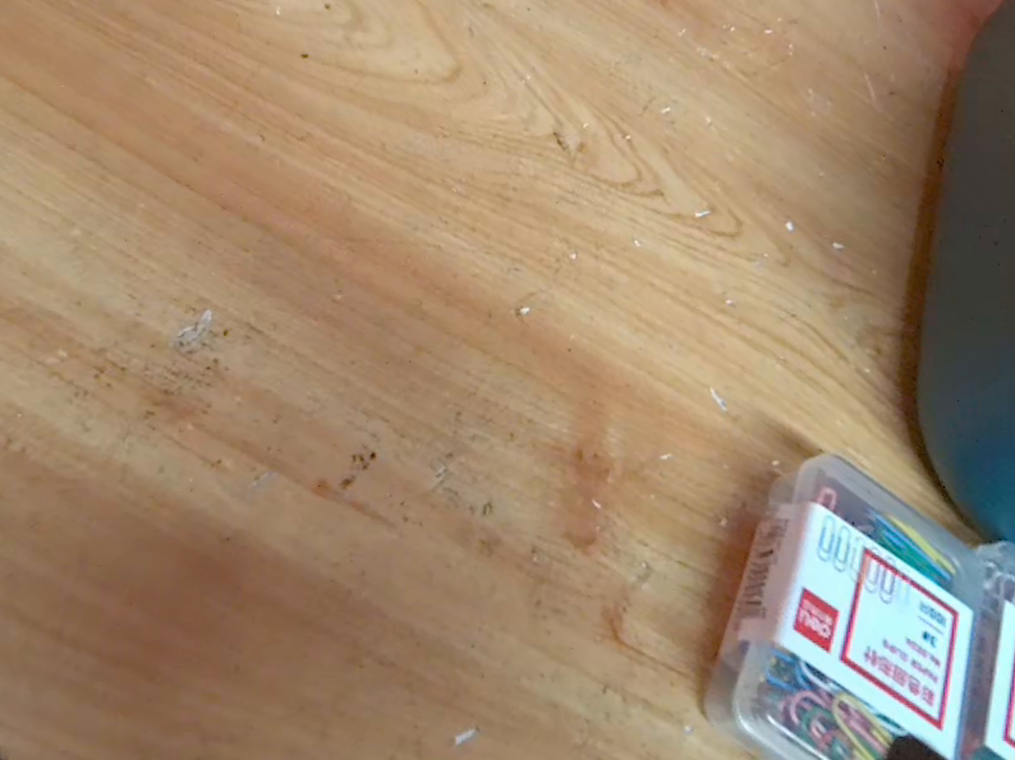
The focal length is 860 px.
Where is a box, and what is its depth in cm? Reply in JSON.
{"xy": [848, 636], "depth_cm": 19.6}
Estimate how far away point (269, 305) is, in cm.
21.2
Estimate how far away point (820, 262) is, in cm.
27.7
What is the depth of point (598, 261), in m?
0.250
